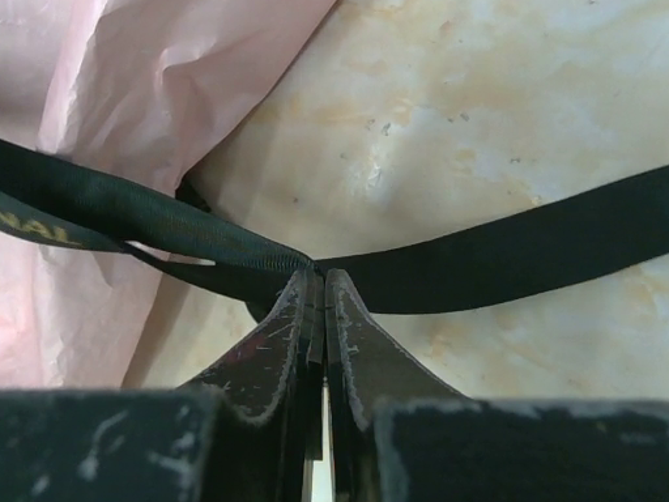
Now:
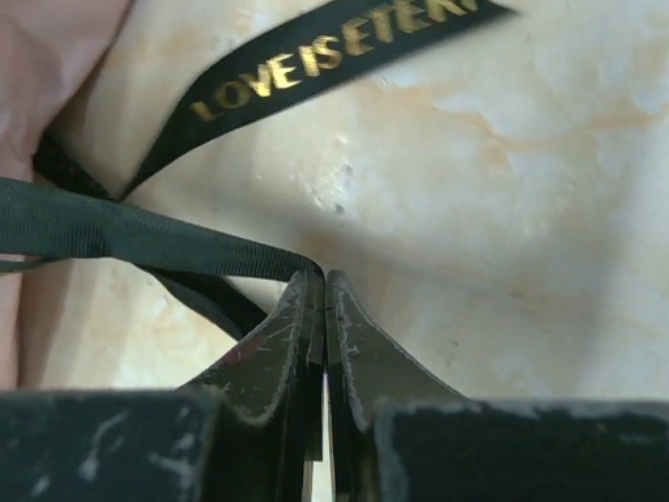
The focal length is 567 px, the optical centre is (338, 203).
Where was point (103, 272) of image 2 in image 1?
[219, 308]
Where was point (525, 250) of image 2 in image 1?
[658, 384]
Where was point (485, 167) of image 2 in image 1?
[629, 300]
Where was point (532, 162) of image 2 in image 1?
out of view
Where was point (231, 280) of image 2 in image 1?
hidden
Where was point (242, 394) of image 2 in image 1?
on the gripper
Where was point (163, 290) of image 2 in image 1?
hidden
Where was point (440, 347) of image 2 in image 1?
hidden
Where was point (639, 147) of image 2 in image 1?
out of view
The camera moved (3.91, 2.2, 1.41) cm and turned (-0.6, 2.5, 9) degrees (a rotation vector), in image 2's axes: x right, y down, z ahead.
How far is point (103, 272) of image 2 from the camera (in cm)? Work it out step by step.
Match in image 1: (219, 308)
Lens distortion: small
Without the rotation = (219, 308) rotated by (0.6, -2.5, -9) degrees = (211, 322)
Shift in x = 211 - 103 = 108 px
Pixels from centre = 211 - 338 = -127 px
Depth = (focal length × move right - pixels from centre × move ahead) / shift = (567 × 3.91 - (-127) × 1.41) / 108 = (2216.97 - (-179.07)) / 108 = 2396.04 / 108 = 22.2 cm
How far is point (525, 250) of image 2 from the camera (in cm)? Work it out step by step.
Match in image 1: (658, 384)
Lens distortion: small
Without the rotation = (658, 384) rotated by (0.6, -2.5, -9) degrees = (648, 324)
Shift in x = 648 - 525 = 123 px
Pixels from centre = 648 - 338 = 310 px
Depth = (focal length × move right - pixels from centre × move ahead) / shift = (567 × 3.91 - 310 × 1.41) / 123 = (2216.97 - 437.1) / 123 = 1779.87 / 123 = 14.5 cm
